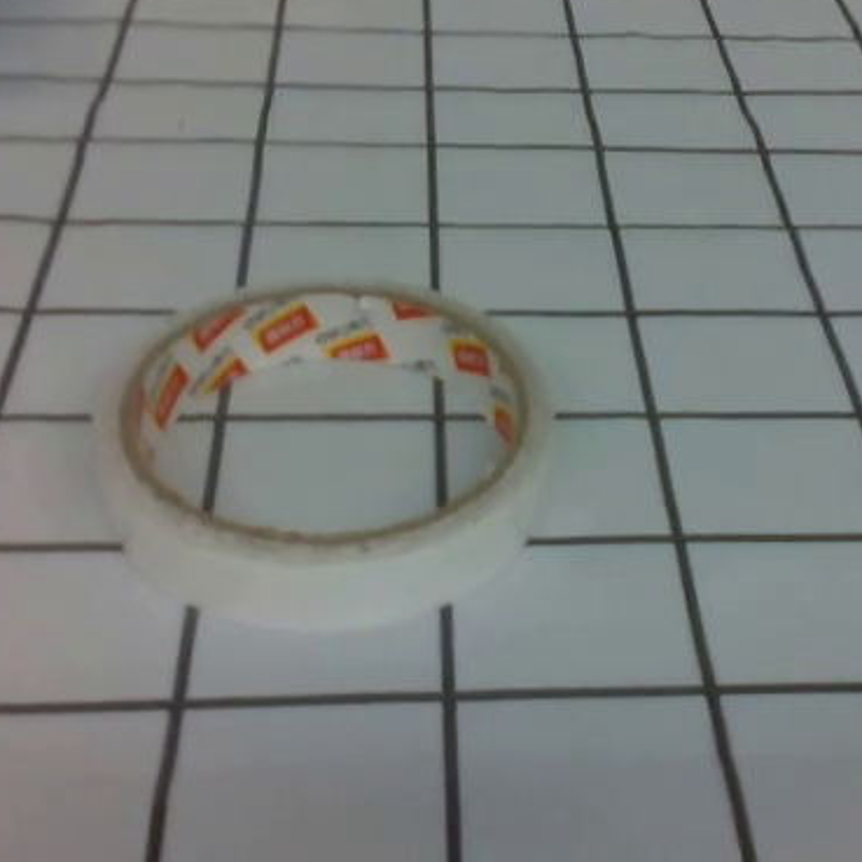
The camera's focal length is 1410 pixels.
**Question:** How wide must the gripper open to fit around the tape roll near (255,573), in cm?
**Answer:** 9.1

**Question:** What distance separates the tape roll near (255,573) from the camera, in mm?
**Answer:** 264

